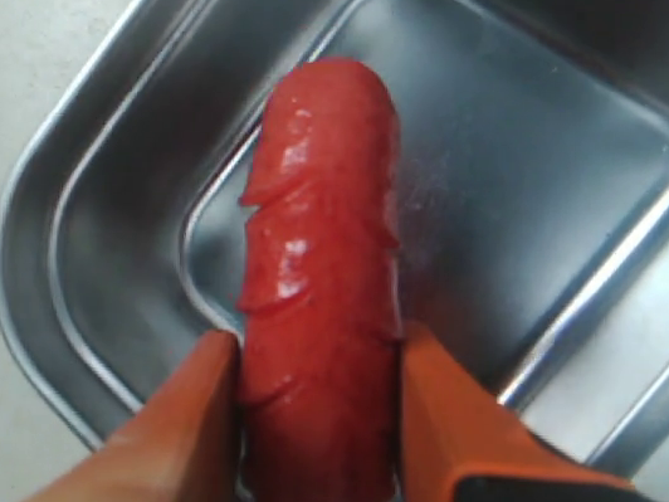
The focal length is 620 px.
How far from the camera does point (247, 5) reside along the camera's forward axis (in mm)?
158

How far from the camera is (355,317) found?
0.331 feet

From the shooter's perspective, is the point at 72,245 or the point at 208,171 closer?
the point at 72,245

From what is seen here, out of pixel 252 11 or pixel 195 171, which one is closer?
pixel 252 11

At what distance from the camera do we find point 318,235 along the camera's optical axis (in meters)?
0.102

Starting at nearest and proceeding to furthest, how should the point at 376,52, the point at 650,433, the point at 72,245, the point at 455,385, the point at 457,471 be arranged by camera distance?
1. the point at 457,471
2. the point at 455,385
3. the point at 650,433
4. the point at 72,245
5. the point at 376,52

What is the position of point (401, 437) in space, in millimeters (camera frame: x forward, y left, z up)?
(81, -8, -23)

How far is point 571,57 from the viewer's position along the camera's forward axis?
170 millimetres

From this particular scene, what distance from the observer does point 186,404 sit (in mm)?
90

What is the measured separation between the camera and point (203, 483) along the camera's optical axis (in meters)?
0.071

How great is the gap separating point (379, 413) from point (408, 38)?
0.425 ft

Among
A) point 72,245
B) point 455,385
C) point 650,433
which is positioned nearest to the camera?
point 455,385

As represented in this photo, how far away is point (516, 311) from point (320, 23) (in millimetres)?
102

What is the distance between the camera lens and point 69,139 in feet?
0.464

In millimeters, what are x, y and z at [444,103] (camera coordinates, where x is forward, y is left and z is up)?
(179, -32, 43)

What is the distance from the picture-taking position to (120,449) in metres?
0.078

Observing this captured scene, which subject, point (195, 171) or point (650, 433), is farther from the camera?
point (195, 171)

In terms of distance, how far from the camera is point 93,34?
0.207 m

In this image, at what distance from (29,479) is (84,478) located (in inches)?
6.24

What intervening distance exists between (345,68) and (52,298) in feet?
0.285

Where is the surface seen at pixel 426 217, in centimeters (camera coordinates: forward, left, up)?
(17.9, -2.7, 1.0)

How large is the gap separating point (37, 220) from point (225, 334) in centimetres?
6.1

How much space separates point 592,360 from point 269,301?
105 millimetres
